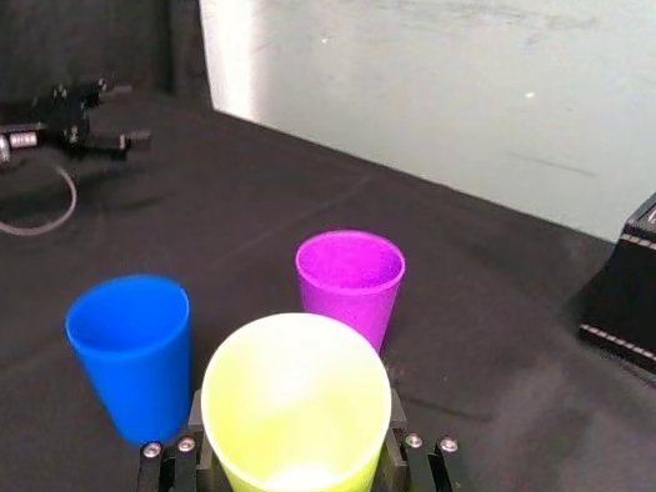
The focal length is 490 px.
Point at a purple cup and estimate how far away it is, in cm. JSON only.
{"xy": [350, 270], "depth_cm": 33.2}
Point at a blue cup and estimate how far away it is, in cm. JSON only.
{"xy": [128, 329], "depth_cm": 29.5}
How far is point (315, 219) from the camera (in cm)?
49.7
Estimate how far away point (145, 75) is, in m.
0.968
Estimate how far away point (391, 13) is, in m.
0.805
